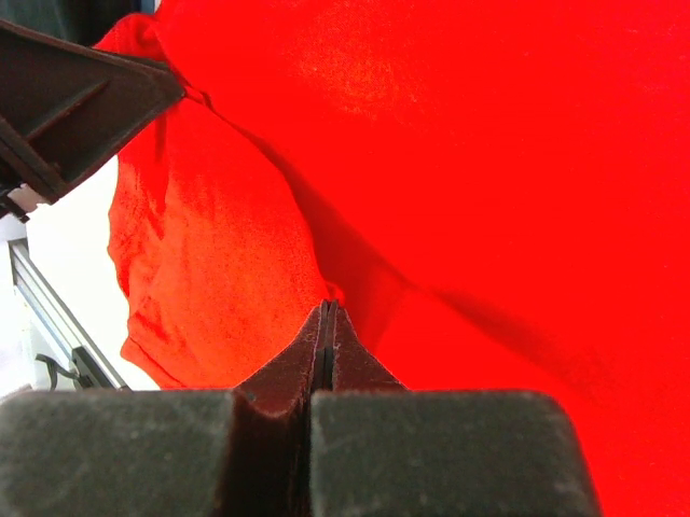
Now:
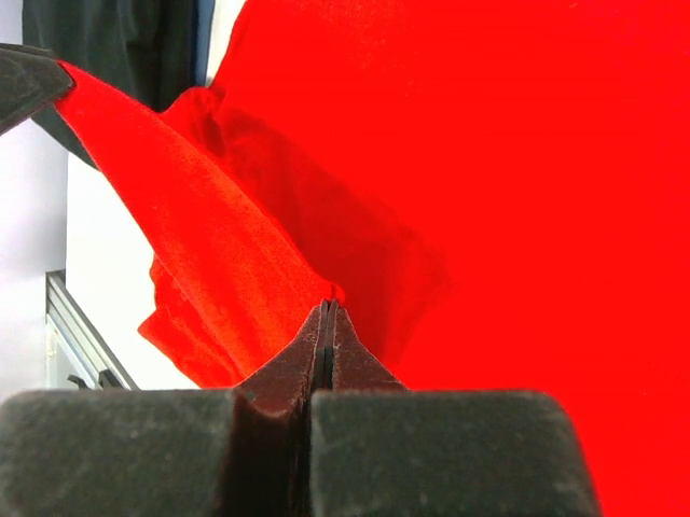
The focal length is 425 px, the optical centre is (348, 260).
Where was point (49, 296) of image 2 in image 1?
[15, 268]
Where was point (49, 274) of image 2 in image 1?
[12, 243]
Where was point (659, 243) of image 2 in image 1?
out of view
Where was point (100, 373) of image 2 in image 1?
[73, 350]
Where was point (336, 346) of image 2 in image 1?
on the gripper
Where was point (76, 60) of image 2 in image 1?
out of view
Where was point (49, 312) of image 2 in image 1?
[17, 285]
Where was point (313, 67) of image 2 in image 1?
out of view
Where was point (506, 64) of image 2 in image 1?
out of view
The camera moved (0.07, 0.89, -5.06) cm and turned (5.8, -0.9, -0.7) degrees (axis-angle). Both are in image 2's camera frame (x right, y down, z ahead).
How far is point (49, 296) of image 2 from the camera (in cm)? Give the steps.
In image 1: (15, 268)
Lens distortion: small
With the camera's turn undone = (15, 268) rotated by (-5.8, 0.9, 0.7) degrees = (23, 307)
Disparity in x = 23 - 49 = -26 px
Pixels from centre = 23 - 348 = -325 px
Depth = (focal length * move right - pixels from centre * move ahead) / disparity = (425 * 0.07 - (-325) * (-5.06)) / (-26) = (29.75 - 1644.5) / (-26) = -1614.75 / (-26) = 62.1 cm
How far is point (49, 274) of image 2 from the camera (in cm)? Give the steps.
In image 1: (12, 243)
Lens distortion: small
With the camera's turn undone = (12, 243) rotated by (-5.8, 0.9, 0.7) degrees = (22, 282)
Disparity in x = 22 - 49 = -27 px
Pixels from centre = 22 - 348 = -326 px
Depth = (focal length * move right - pixels from centre * move ahead) / disparity = (425 * 0.07 - (-326) * (-5.06)) / (-27) = (29.75 - 1649.56) / (-27) = -1619.81 / (-27) = 60.0 cm
